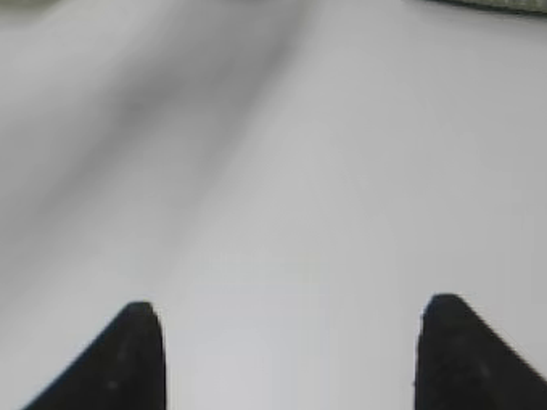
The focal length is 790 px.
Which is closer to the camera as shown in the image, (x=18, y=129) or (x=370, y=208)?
(x=370, y=208)

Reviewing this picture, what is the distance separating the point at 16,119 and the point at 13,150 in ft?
0.09

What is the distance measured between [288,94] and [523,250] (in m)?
0.17

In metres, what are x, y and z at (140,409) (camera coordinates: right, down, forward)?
(-0.017, 0.027, 0.105)

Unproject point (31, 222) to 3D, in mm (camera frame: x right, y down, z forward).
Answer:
(-135, 10, 446)

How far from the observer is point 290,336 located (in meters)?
0.38

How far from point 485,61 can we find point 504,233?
0.13m

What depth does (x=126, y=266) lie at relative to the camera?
42.0 cm

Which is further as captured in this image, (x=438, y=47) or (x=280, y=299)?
(x=438, y=47)

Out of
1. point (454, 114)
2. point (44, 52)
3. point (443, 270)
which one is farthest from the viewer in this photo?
point (44, 52)

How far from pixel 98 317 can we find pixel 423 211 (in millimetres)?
177

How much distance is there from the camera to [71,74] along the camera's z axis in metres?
0.52

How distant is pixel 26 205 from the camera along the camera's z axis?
1.491ft

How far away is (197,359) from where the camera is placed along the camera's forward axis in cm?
38.0

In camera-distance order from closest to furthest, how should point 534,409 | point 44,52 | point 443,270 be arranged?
point 534,409
point 443,270
point 44,52

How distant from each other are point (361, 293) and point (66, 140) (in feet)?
0.68

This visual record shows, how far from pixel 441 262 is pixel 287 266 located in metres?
0.08

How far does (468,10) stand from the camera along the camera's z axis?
0.52 metres

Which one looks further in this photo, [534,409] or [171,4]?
[171,4]

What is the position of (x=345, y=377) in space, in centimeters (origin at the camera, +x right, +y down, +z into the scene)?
(3.3, 8.0, 36.5)

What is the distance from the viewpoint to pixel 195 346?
385mm

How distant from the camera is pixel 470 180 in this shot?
427mm

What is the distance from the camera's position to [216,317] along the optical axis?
394mm
